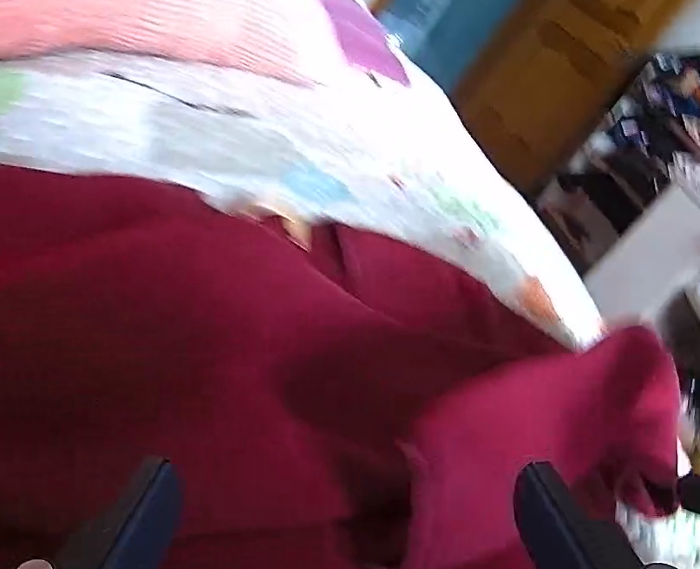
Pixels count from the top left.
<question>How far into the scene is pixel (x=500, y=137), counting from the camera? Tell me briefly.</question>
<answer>Roughly 2.92 m.</answer>
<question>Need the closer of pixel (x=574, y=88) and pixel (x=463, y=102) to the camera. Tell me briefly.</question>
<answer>Pixel (x=574, y=88) is nearer the lens.</answer>
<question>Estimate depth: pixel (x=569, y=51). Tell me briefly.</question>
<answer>Looks like 2.56 m.</answer>
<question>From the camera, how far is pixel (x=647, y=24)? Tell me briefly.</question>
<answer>Its depth is about 2.15 m.</answer>
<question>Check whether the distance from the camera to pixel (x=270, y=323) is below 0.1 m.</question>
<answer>No</answer>
